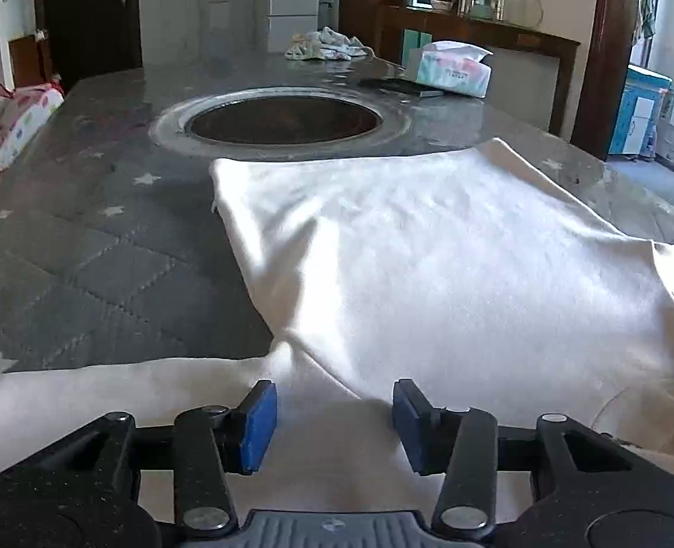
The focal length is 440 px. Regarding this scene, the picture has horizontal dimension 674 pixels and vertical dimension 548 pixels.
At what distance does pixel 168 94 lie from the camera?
624 mm

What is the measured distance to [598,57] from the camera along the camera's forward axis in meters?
1.721

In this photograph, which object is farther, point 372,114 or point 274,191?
point 372,114

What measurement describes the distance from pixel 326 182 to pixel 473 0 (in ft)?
7.533

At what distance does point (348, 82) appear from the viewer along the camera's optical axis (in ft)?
2.285

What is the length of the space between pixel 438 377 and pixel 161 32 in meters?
4.508

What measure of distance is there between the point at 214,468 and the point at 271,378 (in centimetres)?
9.8

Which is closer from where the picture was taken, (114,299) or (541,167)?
(114,299)

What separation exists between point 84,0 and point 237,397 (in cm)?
465.4

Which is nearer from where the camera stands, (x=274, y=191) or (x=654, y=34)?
(x=274, y=191)

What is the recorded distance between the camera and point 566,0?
1.761 meters

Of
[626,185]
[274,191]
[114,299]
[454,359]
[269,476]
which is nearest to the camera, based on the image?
[269,476]

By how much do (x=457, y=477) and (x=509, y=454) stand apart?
0.025 m

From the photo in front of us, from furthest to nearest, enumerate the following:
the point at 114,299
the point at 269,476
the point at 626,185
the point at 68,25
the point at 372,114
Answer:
the point at 68,25
the point at 372,114
the point at 626,185
the point at 114,299
the point at 269,476

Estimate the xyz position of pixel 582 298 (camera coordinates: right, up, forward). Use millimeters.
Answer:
(146, -14, 232)

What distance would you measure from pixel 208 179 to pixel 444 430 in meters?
0.304

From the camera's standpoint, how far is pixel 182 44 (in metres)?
3.710

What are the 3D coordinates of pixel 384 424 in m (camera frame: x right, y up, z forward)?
(0.017, -0.054, 0.151)

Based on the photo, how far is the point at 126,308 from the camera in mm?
216

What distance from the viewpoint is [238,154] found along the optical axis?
403 millimetres

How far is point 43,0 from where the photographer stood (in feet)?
9.574

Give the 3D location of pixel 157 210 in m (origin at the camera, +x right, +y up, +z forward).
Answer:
(-0.133, 0.048, 0.305)

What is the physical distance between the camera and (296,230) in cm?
27.2
